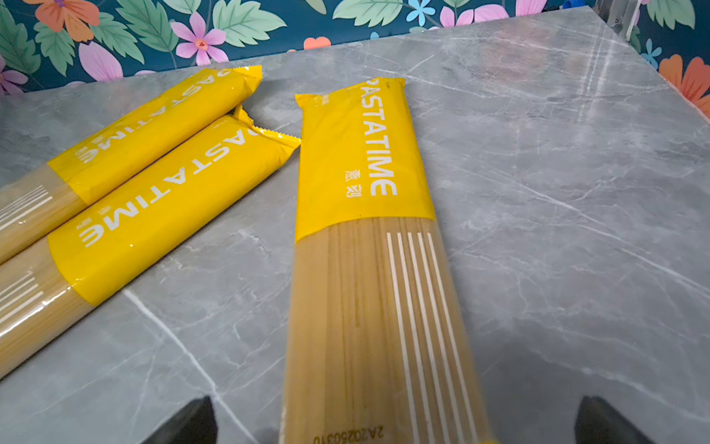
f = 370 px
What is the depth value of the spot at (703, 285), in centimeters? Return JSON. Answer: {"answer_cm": 17.0}
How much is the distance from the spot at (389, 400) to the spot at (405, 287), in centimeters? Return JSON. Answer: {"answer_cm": 4.8}
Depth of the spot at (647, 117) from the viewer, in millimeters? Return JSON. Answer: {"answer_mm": 246}
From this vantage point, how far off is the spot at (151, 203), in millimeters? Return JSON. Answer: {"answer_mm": 243}
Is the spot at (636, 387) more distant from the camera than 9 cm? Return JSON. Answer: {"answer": true}
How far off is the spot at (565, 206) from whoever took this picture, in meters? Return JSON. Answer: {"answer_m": 0.214}
